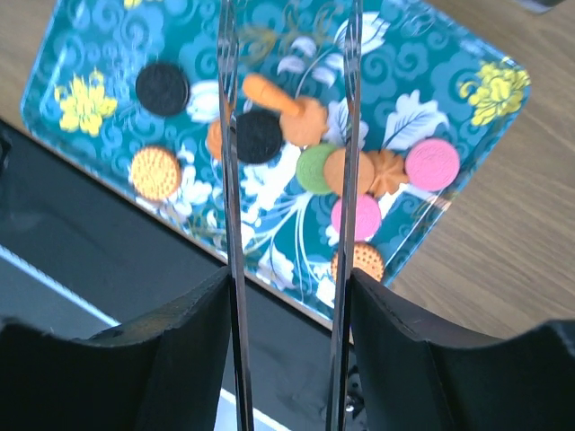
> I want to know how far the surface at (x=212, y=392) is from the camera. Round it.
11 cm.
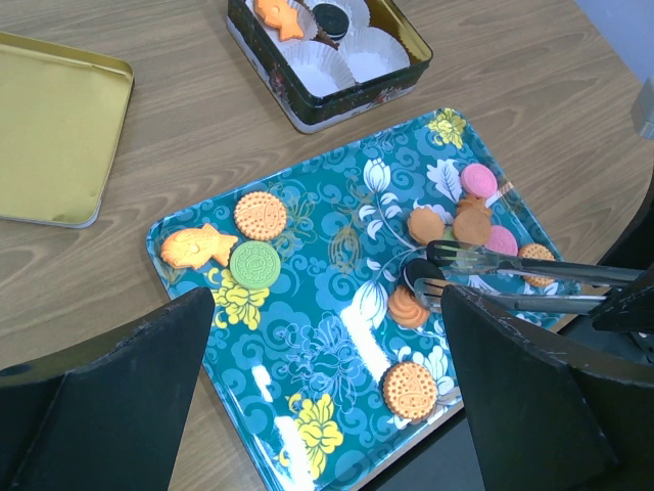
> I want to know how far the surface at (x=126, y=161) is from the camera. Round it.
36 cm.
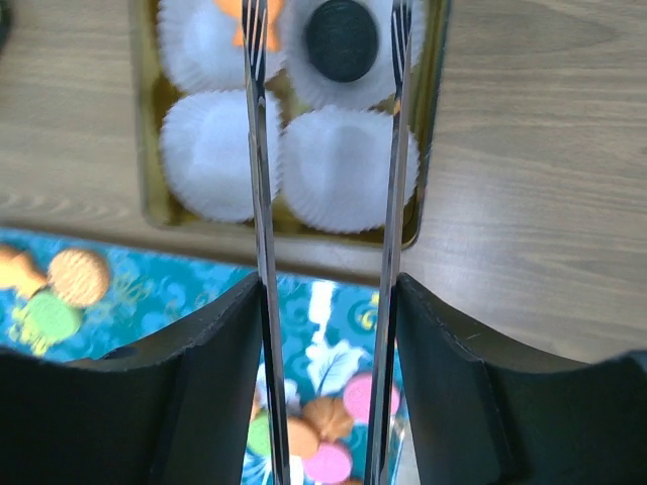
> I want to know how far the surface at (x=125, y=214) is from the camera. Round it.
30 cm.
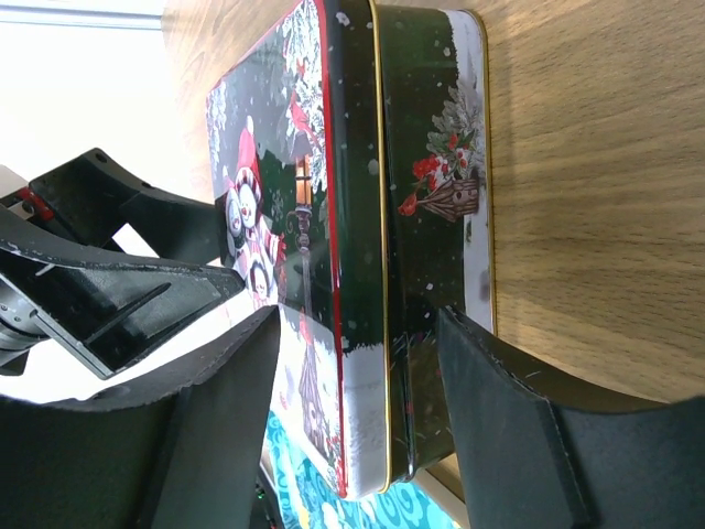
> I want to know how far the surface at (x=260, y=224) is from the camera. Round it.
19 cm.
